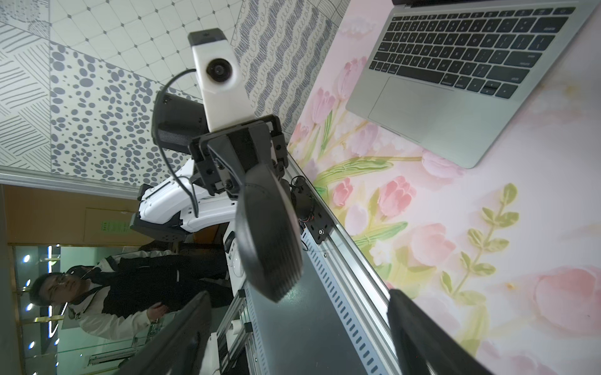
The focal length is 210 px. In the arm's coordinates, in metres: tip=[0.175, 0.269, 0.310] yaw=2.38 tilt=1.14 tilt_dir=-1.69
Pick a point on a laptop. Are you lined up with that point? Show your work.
Laptop: pixel (448, 107)
Where the gripper would land if lowered straight down: (488, 280)
Error right in the picture ≈ 0.012 m (measured in the arm's xy plane; from this camera angle, the point appears left of the landing spot)
Error up in the picture ≈ 0.235 m
Picture right, in the arm's axes = (cos(yaw), sin(yaw)) = (cos(2.38), sin(2.38)) = (-0.724, 0.690)
Picture up, in the arm's axes = (-sin(yaw), cos(yaw)) = (-0.690, -0.724)
Move = error right · picture right + error up · picture up = 0.012 · (-0.724, 0.690) + 0.235 · (-0.690, -0.724) = (-0.171, -0.162) m
Goal = tip + move = (0.175, 0.269) + (-0.171, -0.162) = (0.004, 0.107) m
Length of the move = √((-0.171)² + (-0.162)²) = 0.236 m
Lined up (within 0.02 m)? 0.236 ≥ 0.02, so no
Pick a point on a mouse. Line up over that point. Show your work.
Mouse: pixel (267, 233)
Where the gripper would land if lowered straight down: (488, 280)
Error right in the picture ≈ -0.006 m
Error up in the picture ≈ 0.028 m
Picture right, in the arm's axes = (cos(yaw), sin(yaw)) = (cos(2.38), sin(2.38)) = (-0.724, 0.690)
Picture up, in the arm's axes = (-sin(yaw), cos(yaw)) = (-0.690, -0.724)
Move = error right · picture right + error up · picture up = -0.006 · (-0.724, 0.690) + 0.028 · (-0.690, -0.724) = (-0.015, -0.024) m
Goal = tip + move = (0.175, 0.269) + (-0.015, -0.024) = (0.160, 0.245) m
Length of the move = √((-0.015)² + (-0.024)²) = 0.028 m
Already lined up (within 0.02 m)? 0.028 ≥ 0.02, so no
